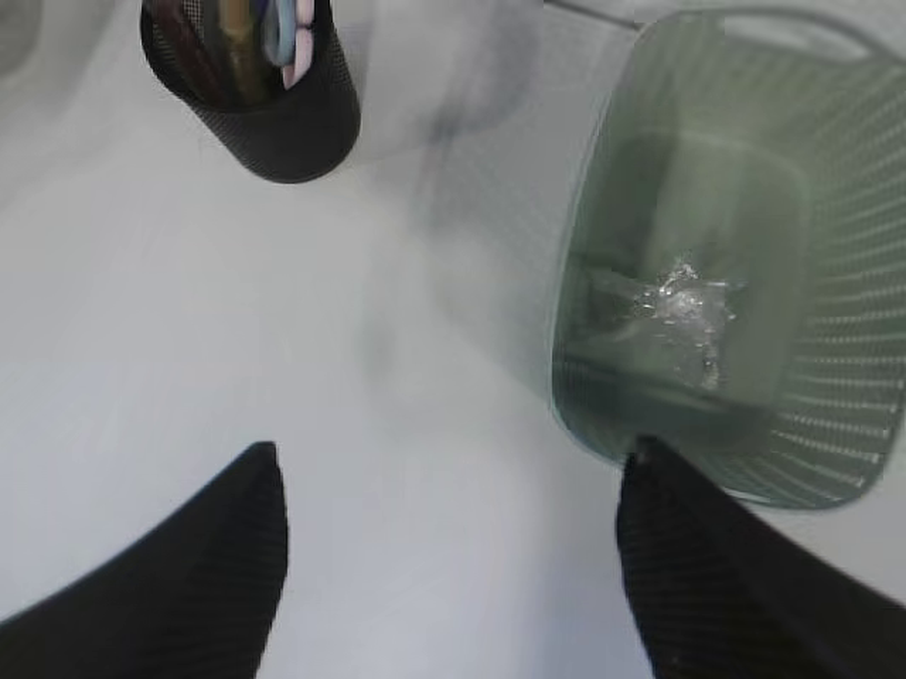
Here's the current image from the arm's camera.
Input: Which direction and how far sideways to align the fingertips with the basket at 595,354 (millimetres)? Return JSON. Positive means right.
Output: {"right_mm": 82}
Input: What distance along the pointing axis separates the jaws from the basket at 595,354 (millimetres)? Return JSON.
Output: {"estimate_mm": 227}
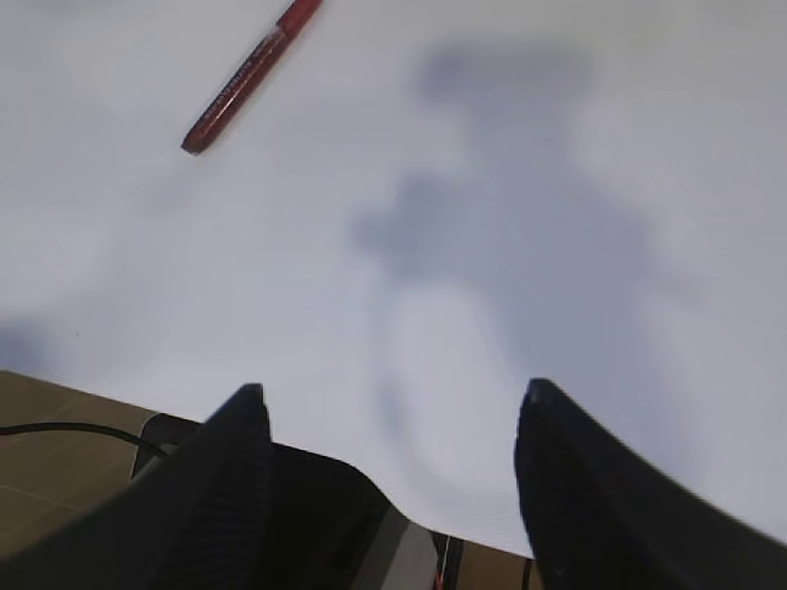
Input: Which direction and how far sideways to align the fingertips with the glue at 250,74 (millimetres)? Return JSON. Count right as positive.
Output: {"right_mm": -81}
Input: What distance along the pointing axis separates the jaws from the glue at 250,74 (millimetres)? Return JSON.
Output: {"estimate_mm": 297}
